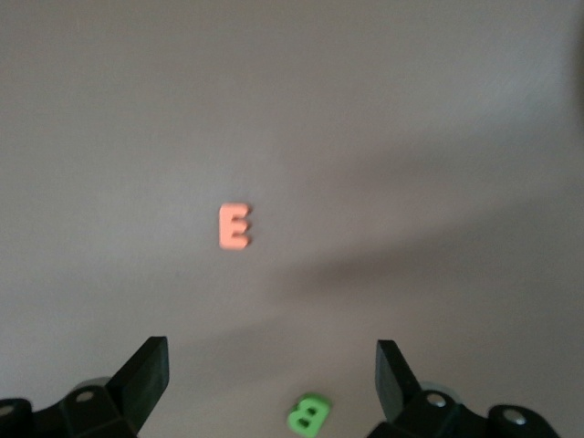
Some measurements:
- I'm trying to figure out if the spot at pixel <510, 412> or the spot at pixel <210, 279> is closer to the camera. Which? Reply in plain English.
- Looking at the spot at pixel <510, 412> and the spot at pixel <210, 279>, the camera sits closer to the spot at pixel <510, 412>.
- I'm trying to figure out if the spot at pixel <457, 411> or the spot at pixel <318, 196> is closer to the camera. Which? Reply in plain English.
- Looking at the spot at pixel <457, 411> and the spot at pixel <318, 196>, the camera sits closer to the spot at pixel <457, 411>.
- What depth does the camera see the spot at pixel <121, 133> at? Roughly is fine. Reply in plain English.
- Relative to the camera, the spot at pixel <121, 133> sits at a depth of 269 mm.
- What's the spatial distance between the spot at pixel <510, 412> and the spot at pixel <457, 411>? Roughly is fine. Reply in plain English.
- Measured in 3D, the distance from the spot at pixel <510, 412> to the spot at pixel <457, 411> is 14 mm.
